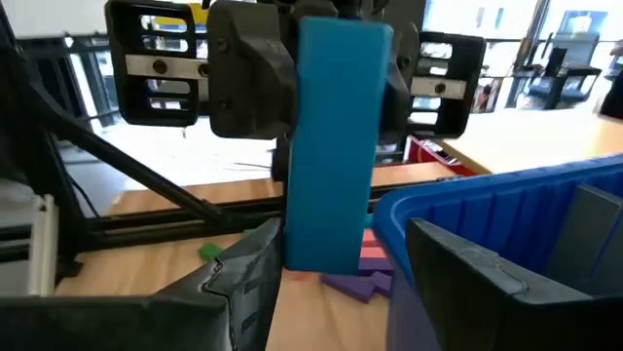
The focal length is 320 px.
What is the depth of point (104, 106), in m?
2.788
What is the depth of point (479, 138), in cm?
88.5
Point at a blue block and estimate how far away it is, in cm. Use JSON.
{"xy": [345, 47], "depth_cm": 8.5}
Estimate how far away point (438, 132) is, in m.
0.183
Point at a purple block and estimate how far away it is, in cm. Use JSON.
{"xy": [355, 287], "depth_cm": 42.5}
